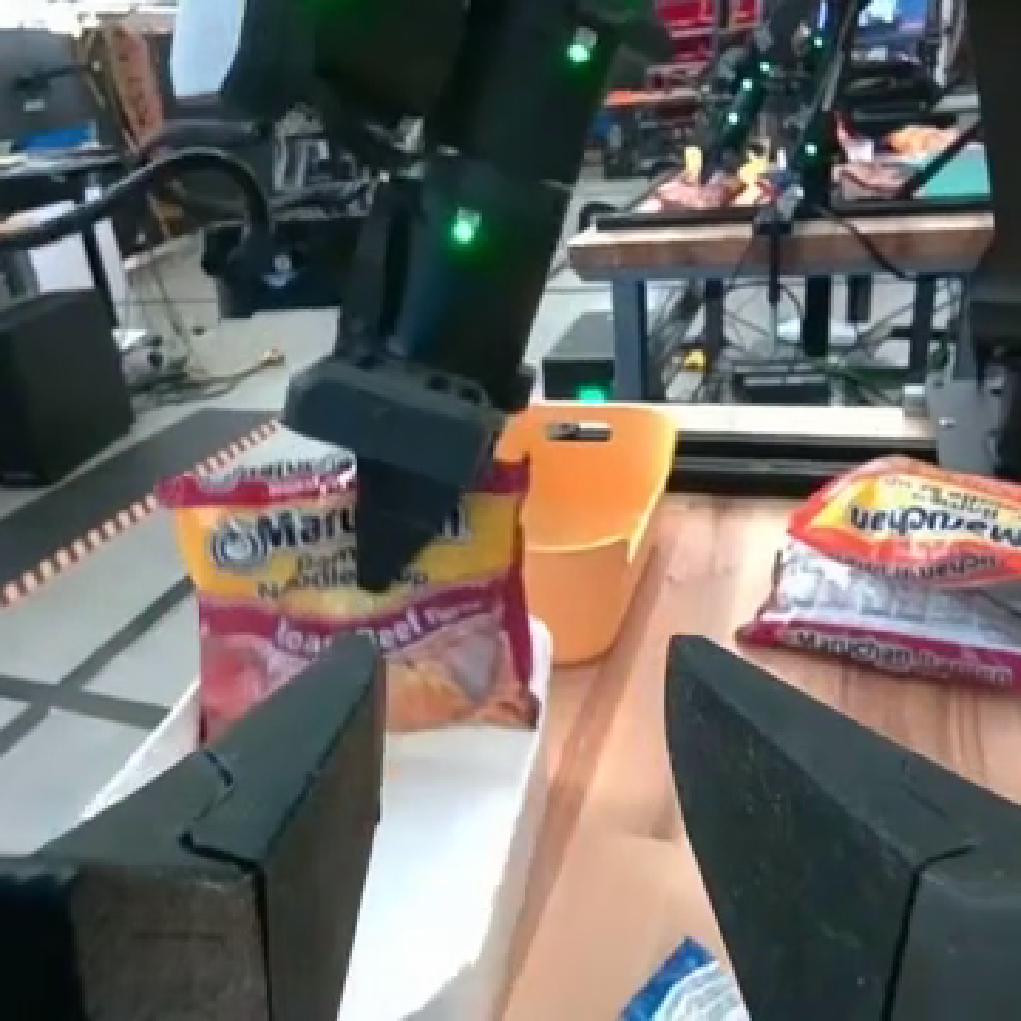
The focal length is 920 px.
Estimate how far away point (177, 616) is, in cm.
240.3
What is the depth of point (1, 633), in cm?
240.7
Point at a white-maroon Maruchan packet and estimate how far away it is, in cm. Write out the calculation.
Location: (979, 636)
Edge pixels: (898, 674), (914, 584)
Span in pixels = sqrt((914 - 898)**2 + (674 - 584)**2) = 91 px
Actual span ~ 4.5 cm
Distance from the camera = focal length * actual span / span in pixels = 920 * 4.5 / 91 = 45.5 cm
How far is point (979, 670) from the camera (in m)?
0.429
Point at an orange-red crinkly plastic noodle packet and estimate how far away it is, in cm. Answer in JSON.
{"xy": [931, 526], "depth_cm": 42.8}
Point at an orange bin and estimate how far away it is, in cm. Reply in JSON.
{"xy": [597, 449], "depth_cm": 62.1}
